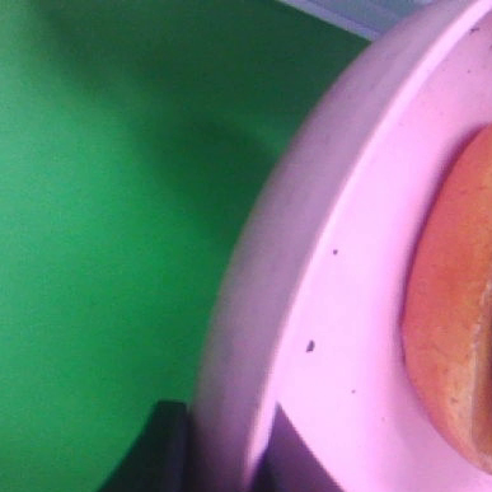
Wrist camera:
Give the lateral move that would center the gripper on the bun at pixel [455, 282]. Use metres. Digits only. Count right as positive.
+0.059
Find: distance between gripper tips and the pink plate at pixel [324, 210]. Use metres. Digits only.
0.053
Determine the vertical component, in the gripper camera image, of the bun at pixel [455, 282]'s offset from the gripper's pointing line. Use metres. Digits only. Positive means down.
-0.017
